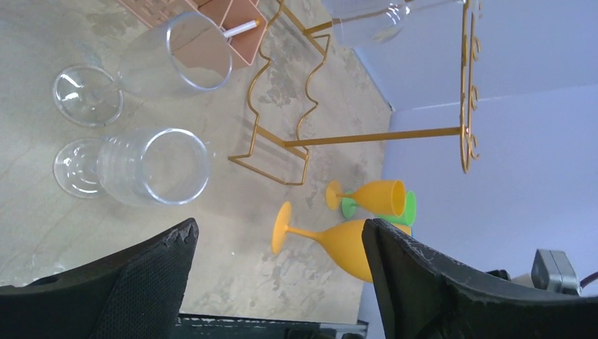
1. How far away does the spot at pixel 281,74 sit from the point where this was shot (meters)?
It's about 0.598 meters away.
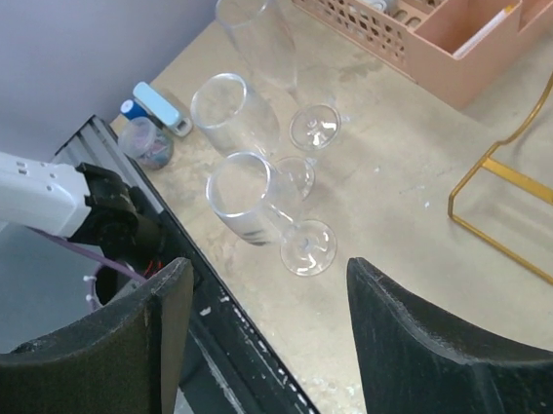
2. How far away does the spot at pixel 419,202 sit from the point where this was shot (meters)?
It's about 0.461 meters away.
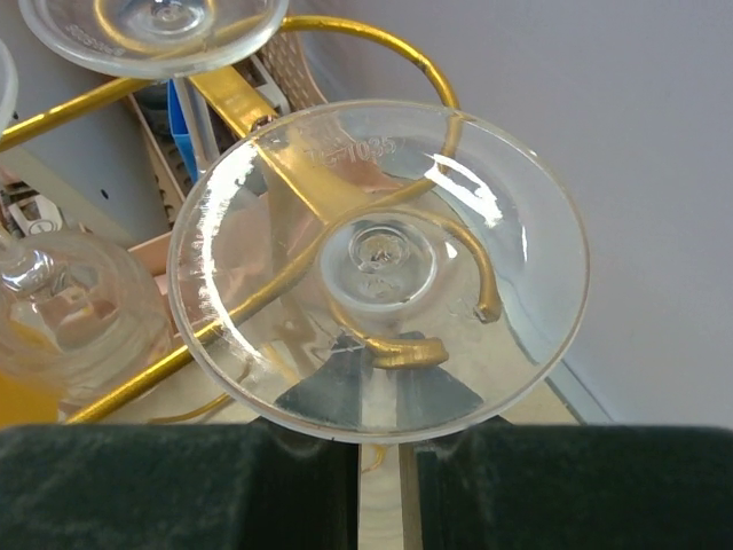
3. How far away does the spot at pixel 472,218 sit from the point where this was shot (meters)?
It's about 0.114 meters away.
